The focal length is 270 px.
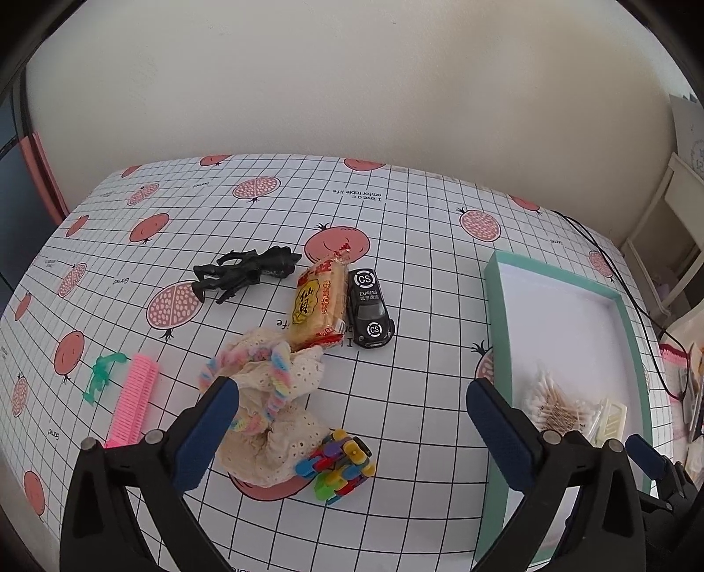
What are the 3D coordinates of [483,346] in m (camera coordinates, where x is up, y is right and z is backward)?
(-0.040, 0.121, -0.223)

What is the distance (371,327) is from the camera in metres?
0.210

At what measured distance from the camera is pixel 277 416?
0.154m

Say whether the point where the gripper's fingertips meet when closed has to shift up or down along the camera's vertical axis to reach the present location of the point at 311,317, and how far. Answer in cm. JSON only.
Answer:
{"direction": "up", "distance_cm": 2.4}

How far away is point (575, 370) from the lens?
0.202m

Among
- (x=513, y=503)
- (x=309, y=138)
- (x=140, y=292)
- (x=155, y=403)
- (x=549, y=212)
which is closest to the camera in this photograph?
(x=513, y=503)

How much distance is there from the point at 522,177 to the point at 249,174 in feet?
1.633

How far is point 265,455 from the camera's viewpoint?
14.8 cm

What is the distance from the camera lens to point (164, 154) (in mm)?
498

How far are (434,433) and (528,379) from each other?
0.343 feet

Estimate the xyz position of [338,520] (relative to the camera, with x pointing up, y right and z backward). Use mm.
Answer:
(-148, -8, -140)

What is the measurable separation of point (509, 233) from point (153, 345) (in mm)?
451

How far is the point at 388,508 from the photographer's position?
14.6 cm

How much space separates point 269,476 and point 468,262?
281 millimetres

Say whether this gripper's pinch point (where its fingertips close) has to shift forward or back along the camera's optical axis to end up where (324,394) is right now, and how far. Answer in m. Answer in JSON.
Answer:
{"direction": "forward", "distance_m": 0.065}

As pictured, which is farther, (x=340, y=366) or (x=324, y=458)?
(x=340, y=366)

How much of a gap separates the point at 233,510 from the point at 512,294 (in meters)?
0.324

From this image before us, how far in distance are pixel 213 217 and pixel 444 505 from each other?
15.79 inches

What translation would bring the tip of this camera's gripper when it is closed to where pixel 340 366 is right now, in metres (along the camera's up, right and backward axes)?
(-0.016, -0.008, -0.079)

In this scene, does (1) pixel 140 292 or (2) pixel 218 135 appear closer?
(1) pixel 140 292

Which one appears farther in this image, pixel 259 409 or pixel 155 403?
pixel 155 403

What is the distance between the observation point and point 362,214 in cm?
32.4

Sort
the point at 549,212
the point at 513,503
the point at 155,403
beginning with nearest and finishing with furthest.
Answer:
the point at 513,503
the point at 155,403
the point at 549,212

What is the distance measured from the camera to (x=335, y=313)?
19.6cm

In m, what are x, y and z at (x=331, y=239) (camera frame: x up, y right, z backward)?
(0.070, -0.021, -0.295)

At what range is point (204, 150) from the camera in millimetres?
488

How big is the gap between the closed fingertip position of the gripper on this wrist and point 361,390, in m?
0.075
